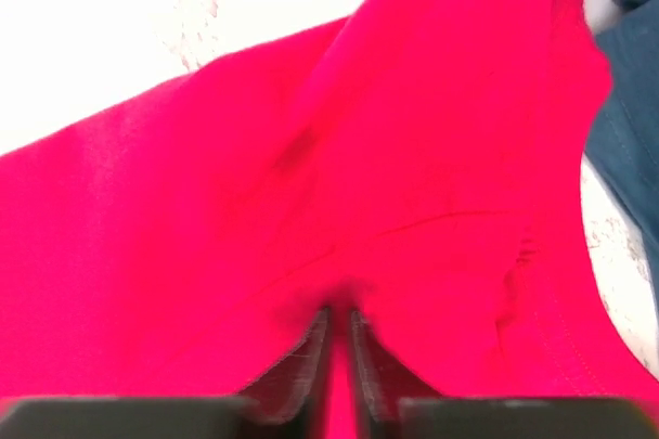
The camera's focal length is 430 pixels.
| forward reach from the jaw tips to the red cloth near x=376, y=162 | 3.3cm |
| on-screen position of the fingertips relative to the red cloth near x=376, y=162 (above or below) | below |
